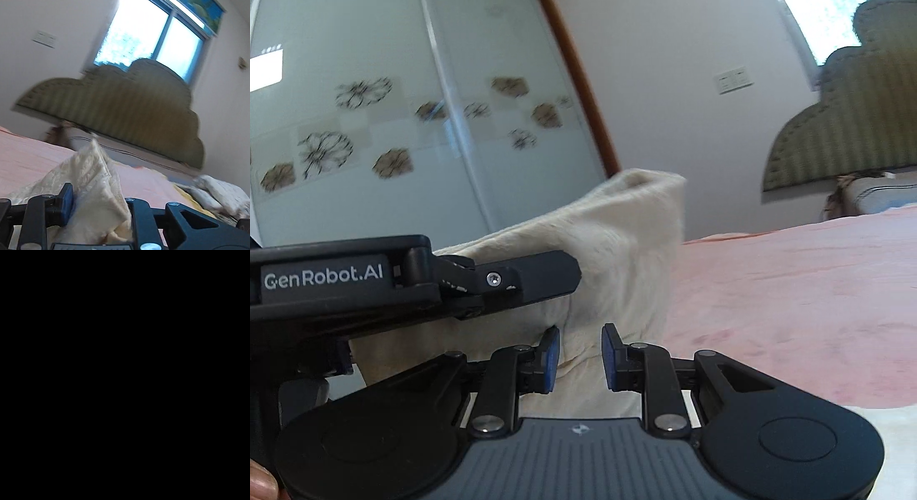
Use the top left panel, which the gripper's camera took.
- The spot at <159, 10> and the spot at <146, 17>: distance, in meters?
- 0.203 meters
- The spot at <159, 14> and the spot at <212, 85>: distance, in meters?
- 0.996 meters
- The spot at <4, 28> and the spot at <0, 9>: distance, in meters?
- 0.177 meters
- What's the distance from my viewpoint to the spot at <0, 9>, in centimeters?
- 116.4 centimeters
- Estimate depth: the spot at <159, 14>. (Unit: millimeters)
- 1822 millimeters
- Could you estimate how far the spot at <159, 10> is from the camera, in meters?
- 1.812 meters
